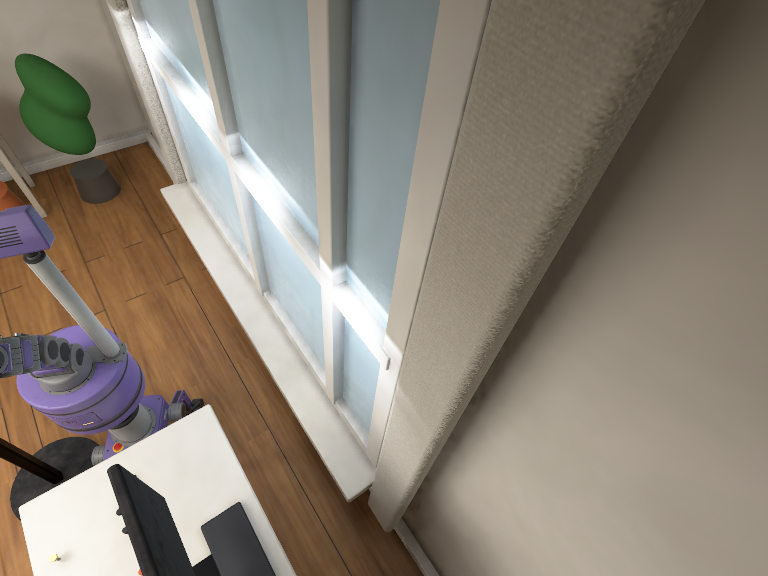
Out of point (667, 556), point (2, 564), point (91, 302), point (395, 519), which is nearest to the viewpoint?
point (667, 556)

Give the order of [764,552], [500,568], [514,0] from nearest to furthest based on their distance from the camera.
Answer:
[514,0] < [764,552] < [500,568]

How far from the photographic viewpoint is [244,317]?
236.7 cm

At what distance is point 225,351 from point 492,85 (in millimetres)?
2687

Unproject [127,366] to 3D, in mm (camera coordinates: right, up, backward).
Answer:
(-968, -296, -1689)

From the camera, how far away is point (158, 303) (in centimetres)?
300.5

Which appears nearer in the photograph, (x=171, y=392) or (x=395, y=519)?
(x=395, y=519)

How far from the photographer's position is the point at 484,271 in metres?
0.61

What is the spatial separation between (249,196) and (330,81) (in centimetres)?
111.5

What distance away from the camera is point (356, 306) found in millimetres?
1305

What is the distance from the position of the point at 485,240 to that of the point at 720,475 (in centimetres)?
45.4

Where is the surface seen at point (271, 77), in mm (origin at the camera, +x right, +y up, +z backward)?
(-293, 549, -1168)

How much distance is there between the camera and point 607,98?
14.81 inches

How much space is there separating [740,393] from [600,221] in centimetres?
26.2

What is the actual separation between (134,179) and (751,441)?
417.9 centimetres

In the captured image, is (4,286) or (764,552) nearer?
(764,552)

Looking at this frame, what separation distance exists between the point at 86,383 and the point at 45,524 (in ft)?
1.65

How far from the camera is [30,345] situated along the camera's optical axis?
51.93 inches

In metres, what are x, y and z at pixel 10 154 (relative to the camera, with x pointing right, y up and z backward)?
(-2.765, 0.988, -3.314)

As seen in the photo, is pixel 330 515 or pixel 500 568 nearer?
pixel 500 568

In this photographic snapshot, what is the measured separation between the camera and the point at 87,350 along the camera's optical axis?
164.8 centimetres

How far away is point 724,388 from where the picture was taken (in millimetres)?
549

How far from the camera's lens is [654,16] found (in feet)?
1.06
